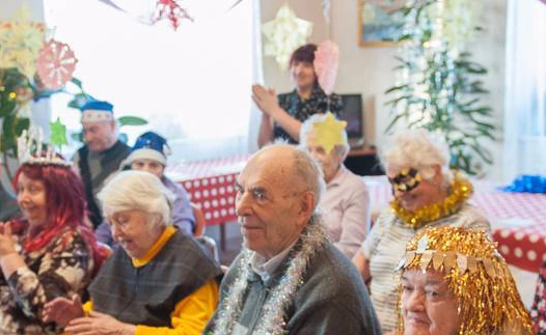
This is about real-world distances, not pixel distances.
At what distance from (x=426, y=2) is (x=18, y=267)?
15.0 ft

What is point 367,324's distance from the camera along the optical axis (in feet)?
6.88

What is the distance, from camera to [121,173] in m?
2.80

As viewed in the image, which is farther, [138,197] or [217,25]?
[217,25]

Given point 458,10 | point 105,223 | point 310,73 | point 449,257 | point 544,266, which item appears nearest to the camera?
point 449,257

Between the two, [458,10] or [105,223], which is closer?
[105,223]

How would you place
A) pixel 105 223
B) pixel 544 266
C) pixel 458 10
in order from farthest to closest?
1. pixel 458 10
2. pixel 105 223
3. pixel 544 266

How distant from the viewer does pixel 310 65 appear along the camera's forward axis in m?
4.81

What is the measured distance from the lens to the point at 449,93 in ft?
21.8

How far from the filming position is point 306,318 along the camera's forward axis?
2078 millimetres

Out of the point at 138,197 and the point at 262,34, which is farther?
the point at 262,34

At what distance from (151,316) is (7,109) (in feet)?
9.10

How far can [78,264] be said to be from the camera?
2950mm

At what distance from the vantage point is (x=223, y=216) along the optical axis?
18.3 feet

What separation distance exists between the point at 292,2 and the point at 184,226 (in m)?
4.00

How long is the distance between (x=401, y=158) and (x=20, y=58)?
9.37ft

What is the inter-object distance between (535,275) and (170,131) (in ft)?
11.5

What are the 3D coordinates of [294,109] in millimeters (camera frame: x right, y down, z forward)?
(118, -330, 4848)

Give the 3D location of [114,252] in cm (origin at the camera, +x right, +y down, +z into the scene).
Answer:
(-54, 29, 283)

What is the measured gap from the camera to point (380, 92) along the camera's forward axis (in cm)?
719

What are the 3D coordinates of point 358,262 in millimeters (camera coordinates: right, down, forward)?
(316, 355, 3177)

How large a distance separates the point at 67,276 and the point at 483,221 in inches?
55.8

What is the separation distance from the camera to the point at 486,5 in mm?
6589
